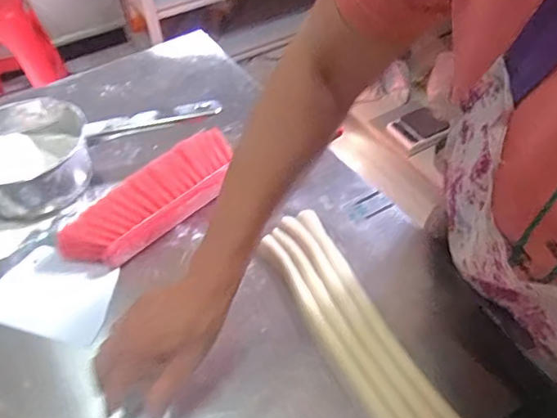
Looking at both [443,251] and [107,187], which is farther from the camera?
[107,187]

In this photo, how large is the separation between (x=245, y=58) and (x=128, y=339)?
221.8cm

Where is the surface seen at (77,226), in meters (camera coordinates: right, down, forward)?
(-0.234, 0.021, 0.565)

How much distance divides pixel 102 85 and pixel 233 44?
1.69 metres

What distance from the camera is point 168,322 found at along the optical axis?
41.1 centimetres

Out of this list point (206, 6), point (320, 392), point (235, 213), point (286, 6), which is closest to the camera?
point (235, 213)

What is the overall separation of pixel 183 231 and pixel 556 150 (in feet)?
1.50

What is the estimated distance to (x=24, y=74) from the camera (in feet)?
7.87

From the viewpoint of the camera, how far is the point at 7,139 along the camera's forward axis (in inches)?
27.30

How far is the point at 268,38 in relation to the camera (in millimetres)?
2491

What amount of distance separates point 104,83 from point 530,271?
762 mm

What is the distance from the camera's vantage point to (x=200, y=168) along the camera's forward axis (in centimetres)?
62.2

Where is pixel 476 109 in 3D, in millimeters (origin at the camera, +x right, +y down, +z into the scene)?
(114, -58, 284)

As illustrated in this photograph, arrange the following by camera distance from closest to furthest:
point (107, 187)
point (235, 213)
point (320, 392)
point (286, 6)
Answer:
point (235, 213) → point (320, 392) → point (107, 187) → point (286, 6)

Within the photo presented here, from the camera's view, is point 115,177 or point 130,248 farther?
point 115,177

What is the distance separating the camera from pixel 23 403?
0.48 m

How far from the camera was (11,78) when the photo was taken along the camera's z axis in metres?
2.40

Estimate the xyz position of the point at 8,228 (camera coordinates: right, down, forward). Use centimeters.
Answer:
(-34.8, 2.5, 62.5)

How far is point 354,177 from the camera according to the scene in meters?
0.67

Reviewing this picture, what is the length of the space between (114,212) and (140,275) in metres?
0.08

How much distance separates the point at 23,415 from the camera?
0.47 metres

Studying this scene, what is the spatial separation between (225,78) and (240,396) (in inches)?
21.52
